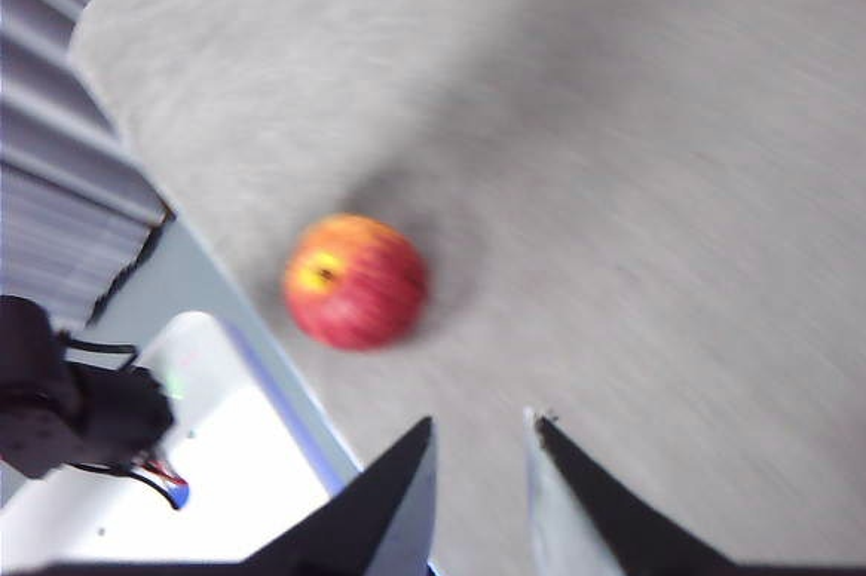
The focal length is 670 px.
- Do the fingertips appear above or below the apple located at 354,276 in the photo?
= Below
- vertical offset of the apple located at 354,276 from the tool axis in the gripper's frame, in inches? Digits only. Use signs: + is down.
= 1.4
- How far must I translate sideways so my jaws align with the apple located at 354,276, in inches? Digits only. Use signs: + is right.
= -2.6
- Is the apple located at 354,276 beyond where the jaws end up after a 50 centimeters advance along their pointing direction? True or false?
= False
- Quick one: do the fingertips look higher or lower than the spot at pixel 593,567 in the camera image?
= Higher
